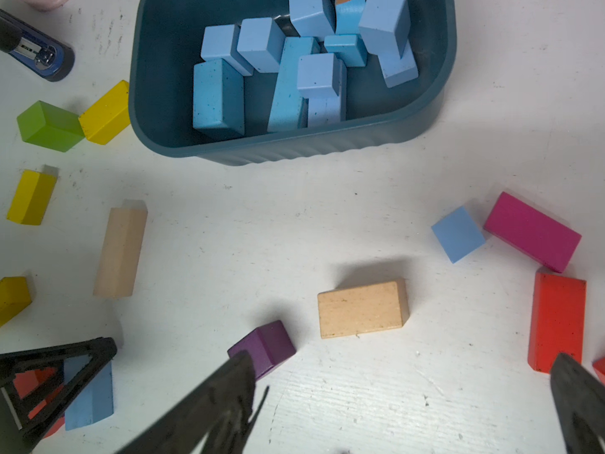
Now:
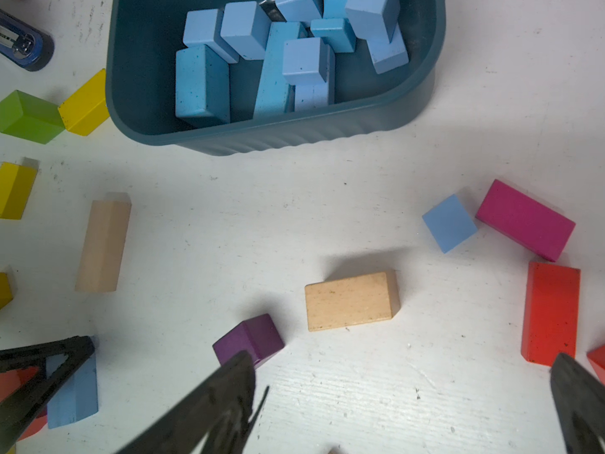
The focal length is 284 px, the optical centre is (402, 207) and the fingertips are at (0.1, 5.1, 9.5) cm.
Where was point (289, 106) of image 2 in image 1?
[303, 118]
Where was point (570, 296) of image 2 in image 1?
[576, 307]
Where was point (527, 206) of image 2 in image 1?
[534, 218]
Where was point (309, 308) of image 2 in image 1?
[321, 316]
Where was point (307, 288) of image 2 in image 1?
[320, 296]
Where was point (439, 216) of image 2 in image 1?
[448, 226]
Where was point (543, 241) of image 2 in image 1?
[549, 252]
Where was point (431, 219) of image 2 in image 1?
[440, 229]
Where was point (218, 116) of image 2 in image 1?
[233, 128]
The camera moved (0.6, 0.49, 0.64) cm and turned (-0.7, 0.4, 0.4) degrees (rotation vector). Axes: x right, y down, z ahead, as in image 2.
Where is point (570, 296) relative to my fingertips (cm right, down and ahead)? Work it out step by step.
Same point in image 1: (576, 307)
Lens distortion: small
Without the rotation = (576, 307) rotated by (0.7, -0.4, -0.4) degrees = (573, 302)
Parallax in y = 302 - 296 = 6 px, too small to triangulate
Depth: about 18.5 cm
Right of the camera: about 11.0 cm
Down from the camera: about 5.4 cm
From the fingertips = (right, down, depth) - fingertips = (11.0, 5.4, 18.5) - (0.1, 5.1, 9.5) = (10.9, 0.3, 9.0) cm
If I closed now, would that point be between the fingertips? no
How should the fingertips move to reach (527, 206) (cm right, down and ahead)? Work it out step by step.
Same point in image 1: (534, 218)
Lens distortion: small
Without the rotation = (534, 218) rotated by (0.7, -0.4, -0.4) degrees = (532, 214)
Parallax in y = 214 - 206 = 8 px, too small to triangulate
Depth: about 19.7 cm
Right of the camera = (x - centre x) * depth / focal length = (527 - 402) * 19.7 / 284 = 8.7 cm
Down from the camera = (y - centre y) * depth / focal length = (206 - 207) * 19.7 / 284 = -0.1 cm
From the fingertips = (right, down, depth) - fingertips = (8.7, -0.1, 19.7) - (0.1, 5.1, 9.5) = (8.6, -5.2, 10.2) cm
If I closed now, would that point be between the fingertips? no
